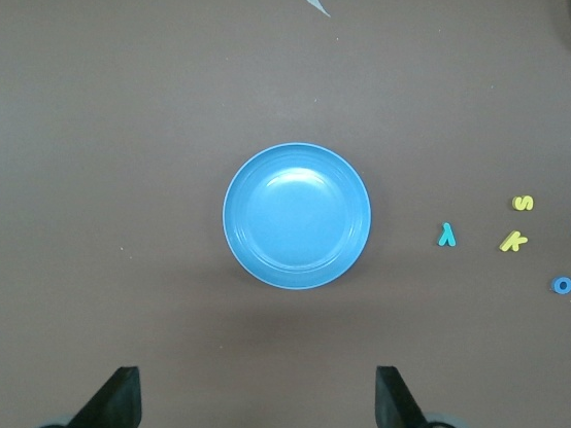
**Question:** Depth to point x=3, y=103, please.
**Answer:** Approximately 55.5 cm.

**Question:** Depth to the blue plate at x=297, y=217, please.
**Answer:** Approximately 55.2 cm.

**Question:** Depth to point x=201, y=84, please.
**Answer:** Approximately 54.6 cm.

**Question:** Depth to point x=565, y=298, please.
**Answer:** Approximately 56.2 cm.

